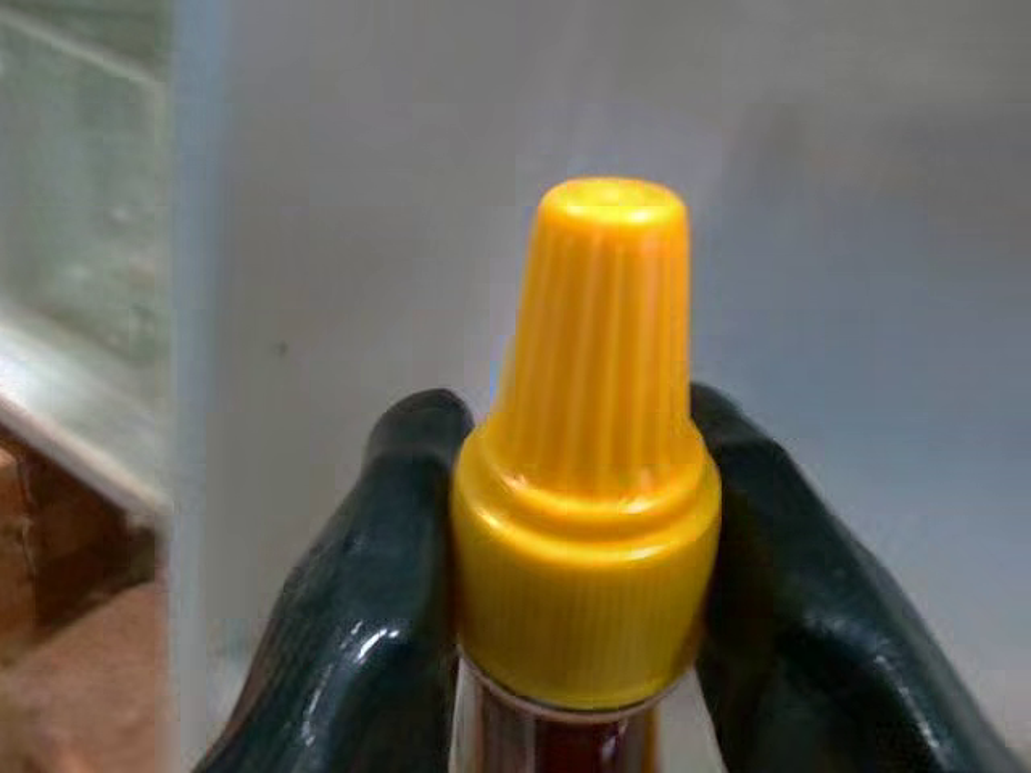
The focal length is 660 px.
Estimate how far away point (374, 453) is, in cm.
7.4
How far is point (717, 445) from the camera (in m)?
0.072
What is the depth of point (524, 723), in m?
0.070
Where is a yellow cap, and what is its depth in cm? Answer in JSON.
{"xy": [590, 467], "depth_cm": 5.9}
